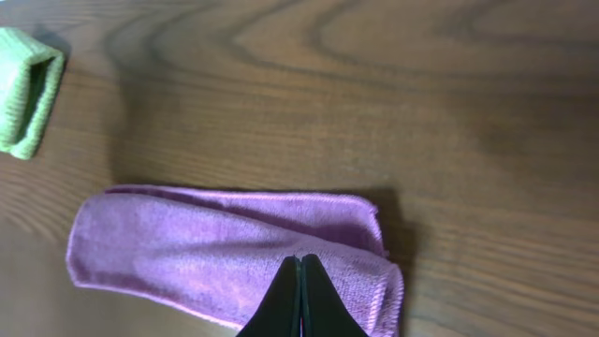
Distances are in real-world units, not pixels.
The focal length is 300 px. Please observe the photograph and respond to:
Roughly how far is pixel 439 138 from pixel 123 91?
336 millimetres

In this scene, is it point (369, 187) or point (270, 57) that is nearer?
point (369, 187)

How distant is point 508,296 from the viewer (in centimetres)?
17.1

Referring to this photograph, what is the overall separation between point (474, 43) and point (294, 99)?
0.131 m

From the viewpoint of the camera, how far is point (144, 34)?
13.51 inches

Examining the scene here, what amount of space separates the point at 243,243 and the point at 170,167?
0.399 ft

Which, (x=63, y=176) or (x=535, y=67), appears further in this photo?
(x=63, y=176)

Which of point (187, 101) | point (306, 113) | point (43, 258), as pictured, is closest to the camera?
point (306, 113)

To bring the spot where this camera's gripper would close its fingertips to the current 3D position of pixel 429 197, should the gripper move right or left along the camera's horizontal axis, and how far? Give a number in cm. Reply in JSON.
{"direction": "right", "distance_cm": 8.6}

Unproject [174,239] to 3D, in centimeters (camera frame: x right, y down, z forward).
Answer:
(-10.5, 6.2, 26.1)

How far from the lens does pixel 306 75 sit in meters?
0.246

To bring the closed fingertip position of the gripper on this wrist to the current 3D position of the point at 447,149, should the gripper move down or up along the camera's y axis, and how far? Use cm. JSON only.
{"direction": "up", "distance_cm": 4.6}

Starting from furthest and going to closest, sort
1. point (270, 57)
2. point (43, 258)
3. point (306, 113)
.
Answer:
point (43, 258) > point (270, 57) > point (306, 113)

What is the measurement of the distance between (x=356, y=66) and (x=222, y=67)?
0.425 ft

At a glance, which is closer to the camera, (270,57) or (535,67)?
(535,67)

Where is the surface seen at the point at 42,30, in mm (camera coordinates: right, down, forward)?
(-379, -204, 449)

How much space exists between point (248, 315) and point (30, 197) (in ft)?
1.252

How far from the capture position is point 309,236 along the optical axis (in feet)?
0.724

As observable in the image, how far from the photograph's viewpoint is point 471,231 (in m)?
0.183

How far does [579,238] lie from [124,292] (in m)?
0.348

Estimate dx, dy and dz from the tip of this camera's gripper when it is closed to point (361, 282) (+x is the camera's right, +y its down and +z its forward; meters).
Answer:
(0.037, 0.030, 0.076)

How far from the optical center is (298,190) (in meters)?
0.236

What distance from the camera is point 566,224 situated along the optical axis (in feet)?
0.539

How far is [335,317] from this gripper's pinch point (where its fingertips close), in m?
0.035

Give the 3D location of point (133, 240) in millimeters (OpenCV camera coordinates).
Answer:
(-151, 68, 279)

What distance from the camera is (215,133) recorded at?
0.279 m

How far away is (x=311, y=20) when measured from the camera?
0.820ft
